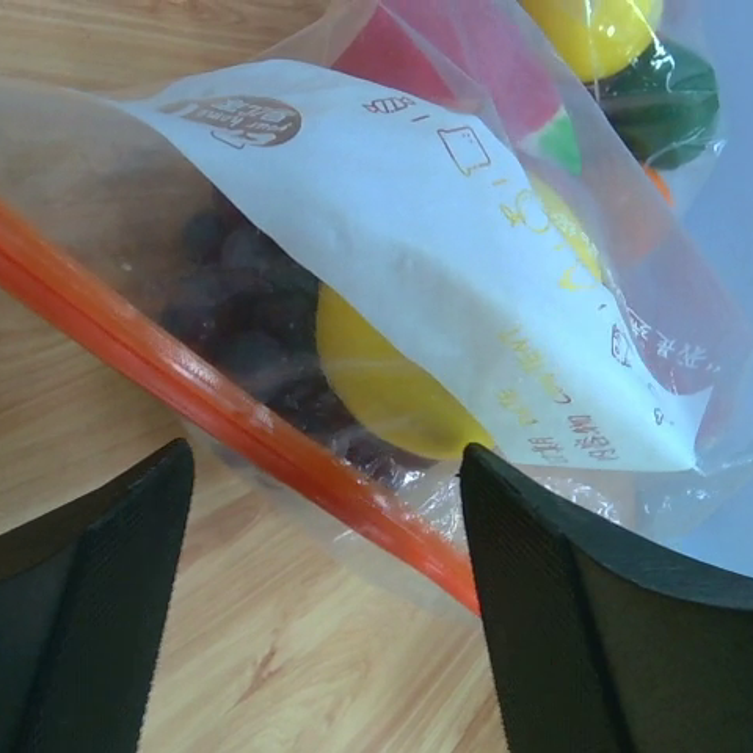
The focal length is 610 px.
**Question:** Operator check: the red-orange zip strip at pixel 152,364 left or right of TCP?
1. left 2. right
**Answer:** 1. left

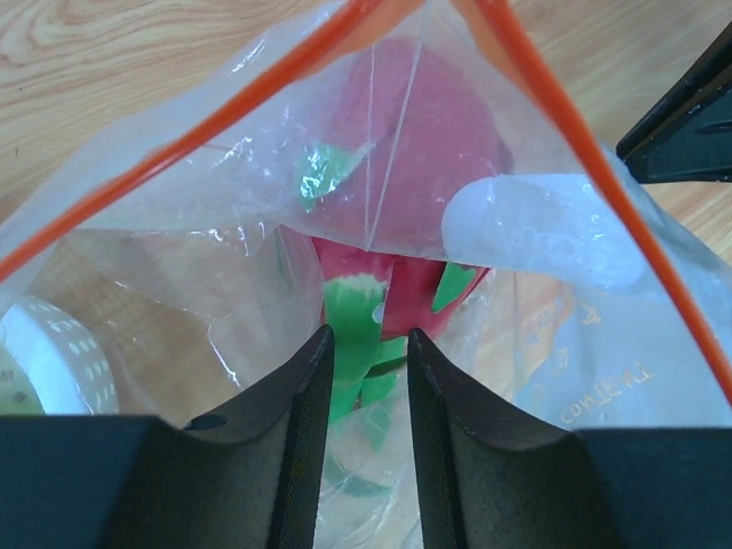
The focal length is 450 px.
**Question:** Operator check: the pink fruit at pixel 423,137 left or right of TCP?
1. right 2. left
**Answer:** 1. right

